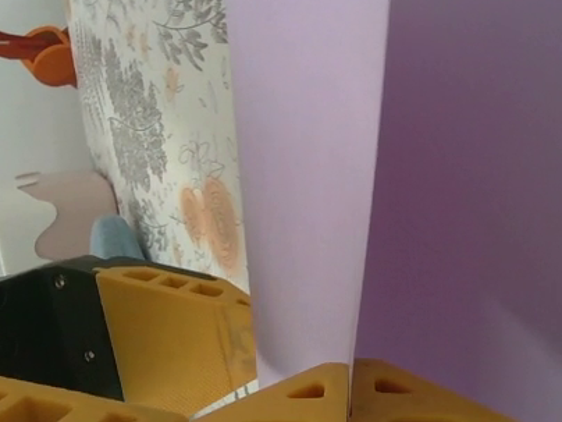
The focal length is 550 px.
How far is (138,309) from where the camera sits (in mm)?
179

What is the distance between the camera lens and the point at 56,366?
7.30 inches

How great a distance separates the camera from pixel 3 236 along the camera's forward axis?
1.457 feet

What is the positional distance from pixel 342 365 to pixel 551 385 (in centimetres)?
4.2

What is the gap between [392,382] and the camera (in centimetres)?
8.2

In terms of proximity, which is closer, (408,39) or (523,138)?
(523,138)

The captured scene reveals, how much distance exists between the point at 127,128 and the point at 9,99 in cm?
28.5

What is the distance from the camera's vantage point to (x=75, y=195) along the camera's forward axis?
1.543 feet

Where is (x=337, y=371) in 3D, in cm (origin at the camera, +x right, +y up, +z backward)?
(0.9, -2.5, -8.7)

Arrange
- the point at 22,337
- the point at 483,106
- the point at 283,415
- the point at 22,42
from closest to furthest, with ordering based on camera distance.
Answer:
the point at 283,415 < the point at 483,106 < the point at 22,337 < the point at 22,42

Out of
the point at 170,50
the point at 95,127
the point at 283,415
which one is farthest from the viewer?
the point at 95,127

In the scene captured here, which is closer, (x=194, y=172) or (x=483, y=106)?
(x=483, y=106)

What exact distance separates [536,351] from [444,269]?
1.05 inches

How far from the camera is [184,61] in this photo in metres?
0.25

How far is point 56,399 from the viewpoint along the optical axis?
0.11 metres

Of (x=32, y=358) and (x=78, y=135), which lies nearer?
(x=32, y=358)

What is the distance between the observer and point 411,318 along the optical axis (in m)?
0.13

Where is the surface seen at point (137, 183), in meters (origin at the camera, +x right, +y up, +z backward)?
(-0.098, 0.020, -0.393)

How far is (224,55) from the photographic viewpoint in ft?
0.68

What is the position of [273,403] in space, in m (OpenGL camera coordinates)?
(-0.001, -0.027, -0.077)

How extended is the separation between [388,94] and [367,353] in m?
0.07

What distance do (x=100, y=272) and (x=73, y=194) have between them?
30.8 cm

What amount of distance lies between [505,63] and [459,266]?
0.04 metres
